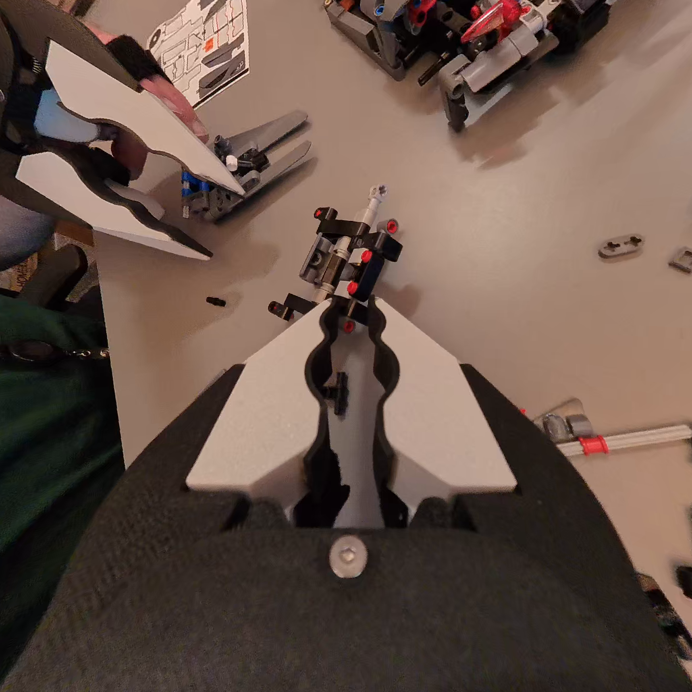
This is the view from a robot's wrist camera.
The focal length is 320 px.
**Question:** Guess how far the sticker sheet seen at [208, 32] is from the lens.
**Answer:** 316 mm

**Question:** Guess how far pixel [423, 125] is from the lens.
**Answer:** 192 mm

**Question:** Guess how far pixel [564, 84] is from the lens.
**Answer:** 159 mm

